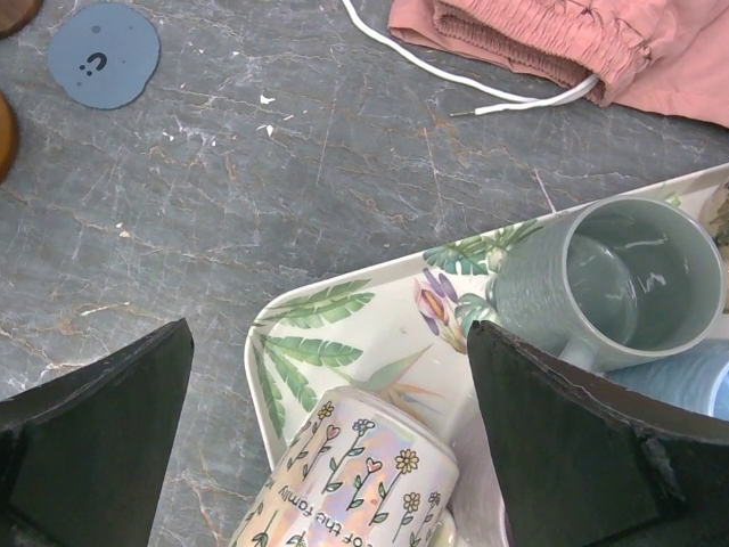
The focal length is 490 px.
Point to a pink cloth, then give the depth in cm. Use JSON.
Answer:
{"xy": [628, 46], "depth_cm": 35.1}

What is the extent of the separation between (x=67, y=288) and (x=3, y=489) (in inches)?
12.00

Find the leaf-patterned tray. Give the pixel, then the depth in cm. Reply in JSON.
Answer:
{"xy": [332, 331], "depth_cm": 33.3}

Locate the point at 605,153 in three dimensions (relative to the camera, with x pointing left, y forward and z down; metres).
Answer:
(-0.183, 0.387, -0.092)

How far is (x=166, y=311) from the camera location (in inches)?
12.92

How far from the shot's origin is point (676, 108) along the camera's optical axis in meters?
0.39

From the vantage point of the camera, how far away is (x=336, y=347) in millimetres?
330

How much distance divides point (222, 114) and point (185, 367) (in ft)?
0.89

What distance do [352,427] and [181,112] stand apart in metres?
0.26

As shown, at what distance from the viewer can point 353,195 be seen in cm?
35.9

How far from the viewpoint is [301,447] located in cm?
25.0

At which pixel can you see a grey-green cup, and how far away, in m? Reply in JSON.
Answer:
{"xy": [611, 279], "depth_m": 0.344}

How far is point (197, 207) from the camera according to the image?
1.131 feet

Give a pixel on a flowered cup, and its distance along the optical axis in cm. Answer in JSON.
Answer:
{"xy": [354, 479], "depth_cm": 22.8}

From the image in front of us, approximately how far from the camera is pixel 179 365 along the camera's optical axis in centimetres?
13.4

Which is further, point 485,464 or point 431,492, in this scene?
point 485,464

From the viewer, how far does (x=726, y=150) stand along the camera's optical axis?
39.9cm

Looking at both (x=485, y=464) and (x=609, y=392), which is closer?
(x=609, y=392)

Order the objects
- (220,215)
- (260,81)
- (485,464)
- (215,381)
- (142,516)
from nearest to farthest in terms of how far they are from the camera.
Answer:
1. (142,516)
2. (485,464)
3. (215,381)
4. (220,215)
5. (260,81)

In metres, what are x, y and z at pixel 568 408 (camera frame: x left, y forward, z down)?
(-0.036, 0.089, 0.024)

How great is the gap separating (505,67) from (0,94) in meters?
0.38
